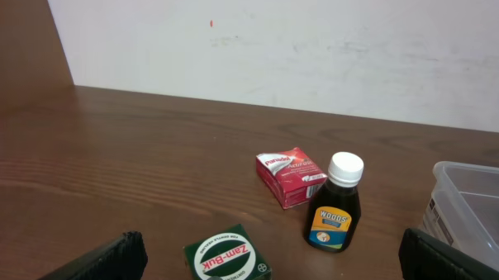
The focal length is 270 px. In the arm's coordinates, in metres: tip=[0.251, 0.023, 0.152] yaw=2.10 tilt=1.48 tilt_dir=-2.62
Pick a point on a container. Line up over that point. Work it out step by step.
Container: pixel (496, 196)
Going straight down, the gripper lands: below the picture
Gap right in the picture ≈ 0.257 m
Gap up in the picture ≈ 0.153 m
Picture right, in the arm's axes = (cos(yaw), sin(yaw)) = (cos(2.10), sin(2.10)) = (-0.505, 0.863)
Picture up, in the arm's axes = (-sin(yaw), cos(yaw)) = (-0.863, -0.505)
Move = gap right * picture right + gap up * picture up = 0.257 * (-0.505, 0.863) + 0.153 * (-0.863, -0.505) = (-0.262, 0.145) m
Goal = tip + move = (0.251, 0.023) + (-0.262, 0.145) = (-0.011, 0.168) m
Length of the move = sqrt((-0.262)^2 + 0.145^2) = 0.299 m
Lined up before the move (within 0.02 m)? 0.299 >= 0.02, so no
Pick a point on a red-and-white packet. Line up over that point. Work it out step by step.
Red-and-white packet: pixel (291, 173)
Going straight down, the gripper lands: below the picture
Gap right in the picture ≈ 0.043 m
Gap up in the picture ≈ 0.217 m
Picture right, in the arm's axes = (cos(yaw), sin(yaw)) = (cos(2.10), sin(2.10)) = (-0.505, 0.863)
Picture up, in the arm's axes = (-sin(yaw), cos(yaw)) = (-0.863, -0.505)
Move = gap right * picture right + gap up * picture up = 0.043 * (-0.505, 0.863) + 0.217 * (-0.863, -0.505) = (-0.209, -0.072) m
Goal = tip + move = (0.251, 0.023) + (-0.209, -0.072) = (0.042, -0.049) m
Length of the move = sqrt((-0.209)^2 + (-0.072)^2) = 0.221 m
Lined up before the move (within 0.02 m)? 0.221 >= 0.02, so no
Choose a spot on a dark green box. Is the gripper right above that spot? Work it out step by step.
Dark green box: pixel (225, 260)
Going straight down, the gripper lands: below the picture
Gap right in the picture ≈ -0.025 m
Gap up in the picture ≈ 0.091 m
Picture right, in the arm's axes = (cos(yaw), sin(yaw)) = (cos(2.10), sin(2.10)) = (-0.505, 0.863)
Picture up, in the arm's axes = (-sin(yaw), cos(yaw)) = (-0.863, -0.505)
Move = gap right * picture right + gap up * picture up = -0.025 * (-0.505, 0.863) + 0.091 * (-0.863, -0.505) = (-0.066, -0.068) m
Goal = tip + move = (0.251, 0.023) + (-0.066, -0.068) = (0.185, -0.045) m
Length of the move = sqrt((-0.066)^2 + (-0.068)^2) = 0.095 m
Lined up (within 0.02 m)? 0.095 >= 0.02, so no
